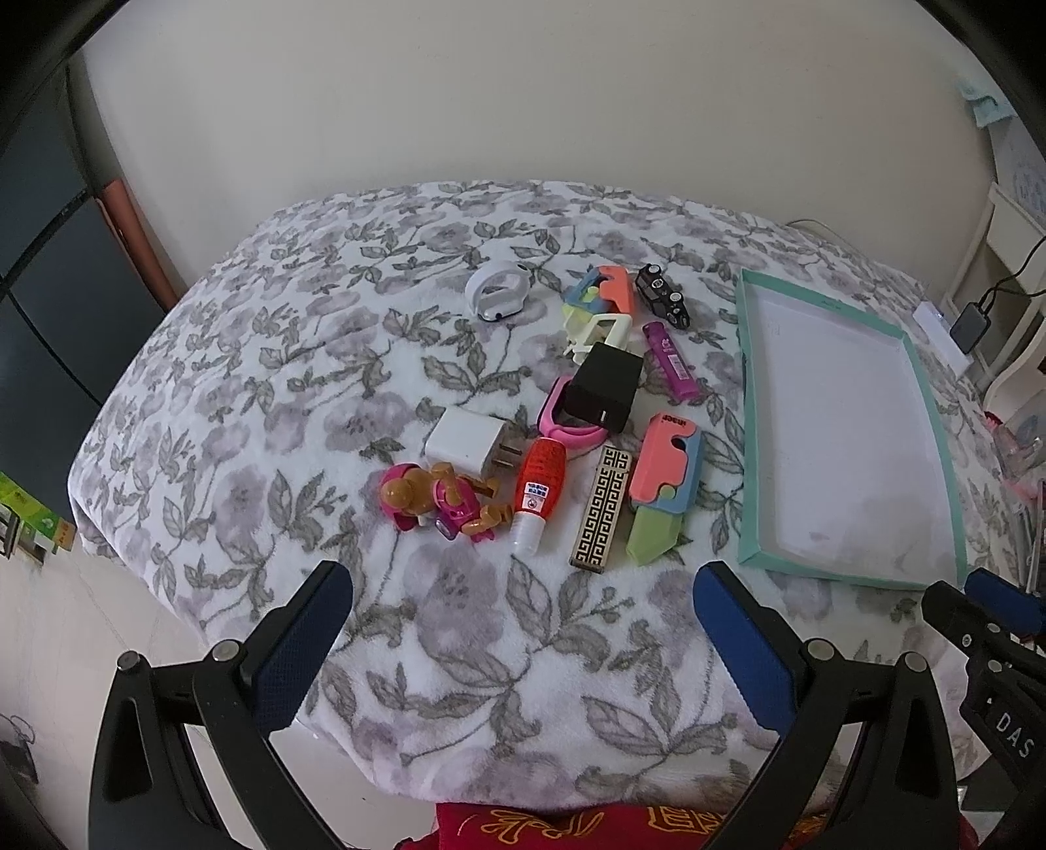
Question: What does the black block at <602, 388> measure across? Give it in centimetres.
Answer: 4.0 centimetres

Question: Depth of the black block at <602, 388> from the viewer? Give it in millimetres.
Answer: 249 millimetres

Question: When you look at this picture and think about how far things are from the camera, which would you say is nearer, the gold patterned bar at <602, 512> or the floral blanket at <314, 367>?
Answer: the gold patterned bar

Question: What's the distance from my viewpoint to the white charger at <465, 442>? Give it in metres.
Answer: 0.258 metres

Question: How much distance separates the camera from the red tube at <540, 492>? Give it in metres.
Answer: 0.242 metres

